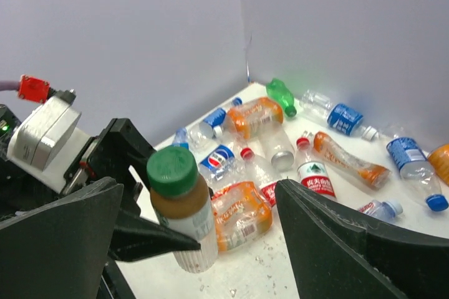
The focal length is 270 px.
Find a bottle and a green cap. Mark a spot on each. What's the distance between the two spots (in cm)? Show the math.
Bottle: at (179, 195), depth ≈ 21.1 cm
Green cap: at (172, 171), depth ≈ 20.9 cm
Gap in the image plane ≈ 2.0 cm
Depth gap = 21.1 − 20.9 = 0.2 cm
Distance = √(gap in the image plane² + depth gap²) = √(2.0² + 0.2²) = 2.0 cm
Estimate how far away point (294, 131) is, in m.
0.766
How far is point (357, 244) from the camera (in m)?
0.072
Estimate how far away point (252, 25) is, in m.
0.857
